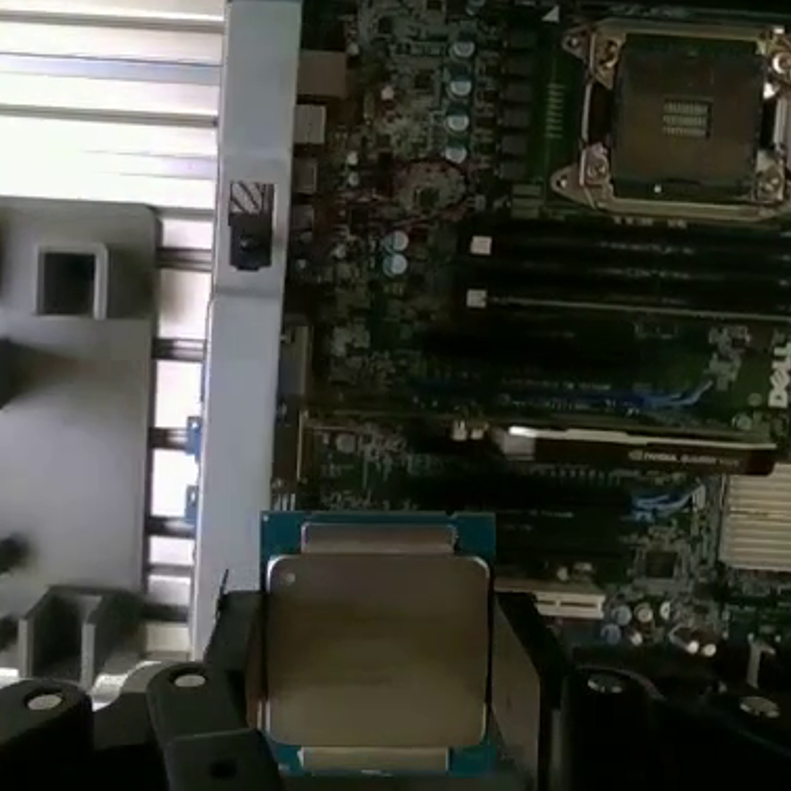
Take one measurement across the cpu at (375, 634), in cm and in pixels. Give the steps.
True span ≈ 4.9 cm
Opposite edges: (375, 515), (375, 773)
Span in pixels = 773 - 515 = 258 px
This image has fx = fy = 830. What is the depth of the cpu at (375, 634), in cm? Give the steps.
Distance = focal length * true span / span in pixels = 830 * 4.9 / 258 = 15.8 cm
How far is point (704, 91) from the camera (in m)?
0.328
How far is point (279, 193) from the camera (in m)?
0.186
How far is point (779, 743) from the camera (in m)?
0.101
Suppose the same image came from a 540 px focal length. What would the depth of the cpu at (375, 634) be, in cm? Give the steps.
Distance = focal length * true span / span in pixels = 540 * 4.9 / 258 = 10.3 cm
